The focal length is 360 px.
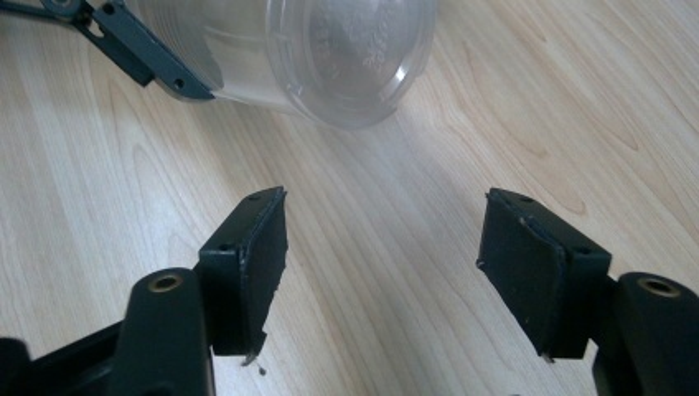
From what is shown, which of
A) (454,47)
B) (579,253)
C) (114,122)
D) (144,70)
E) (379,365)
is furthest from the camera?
(454,47)

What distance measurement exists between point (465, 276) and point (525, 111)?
0.397 feet

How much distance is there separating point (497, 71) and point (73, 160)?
0.892 ft

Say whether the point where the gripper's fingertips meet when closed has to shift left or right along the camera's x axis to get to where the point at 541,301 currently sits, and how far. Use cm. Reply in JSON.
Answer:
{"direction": "right", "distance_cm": 3.1}

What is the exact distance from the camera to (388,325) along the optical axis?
188 mm

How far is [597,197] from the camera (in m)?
0.22

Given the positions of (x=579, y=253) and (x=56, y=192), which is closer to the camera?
(x=579, y=253)

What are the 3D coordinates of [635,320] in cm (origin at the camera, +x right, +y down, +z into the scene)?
(4.6, 2.0, 5.7)

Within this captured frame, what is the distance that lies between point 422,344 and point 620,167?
17.5 centimetres

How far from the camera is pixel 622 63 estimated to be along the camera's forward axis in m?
0.26

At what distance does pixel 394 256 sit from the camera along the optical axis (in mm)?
201

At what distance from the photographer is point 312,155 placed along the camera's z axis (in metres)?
0.22

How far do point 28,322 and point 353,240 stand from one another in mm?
167

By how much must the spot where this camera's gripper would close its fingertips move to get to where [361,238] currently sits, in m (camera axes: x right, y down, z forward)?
(-0.002, 0.016, 0.090)

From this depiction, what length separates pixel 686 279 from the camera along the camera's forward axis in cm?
21.1

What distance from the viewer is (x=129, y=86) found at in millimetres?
220

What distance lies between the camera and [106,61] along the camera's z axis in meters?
0.22

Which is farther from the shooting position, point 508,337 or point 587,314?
point 508,337

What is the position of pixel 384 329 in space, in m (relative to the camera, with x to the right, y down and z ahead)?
(0.019, 0.069, 0.188)

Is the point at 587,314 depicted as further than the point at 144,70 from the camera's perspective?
No

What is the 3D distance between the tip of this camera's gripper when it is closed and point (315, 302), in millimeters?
95

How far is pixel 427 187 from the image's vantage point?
216 mm

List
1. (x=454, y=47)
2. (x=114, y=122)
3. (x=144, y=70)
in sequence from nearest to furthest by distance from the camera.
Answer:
(x=144, y=70) → (x=114, y=122) → (x=454, y=47)

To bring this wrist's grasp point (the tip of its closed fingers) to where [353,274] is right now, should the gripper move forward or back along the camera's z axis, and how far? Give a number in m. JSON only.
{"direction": "forward", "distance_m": 0.083}

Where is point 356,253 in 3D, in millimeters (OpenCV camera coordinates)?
(4, 31, 199)

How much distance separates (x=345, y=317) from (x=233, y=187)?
96mm

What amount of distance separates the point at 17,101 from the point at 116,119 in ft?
0.19
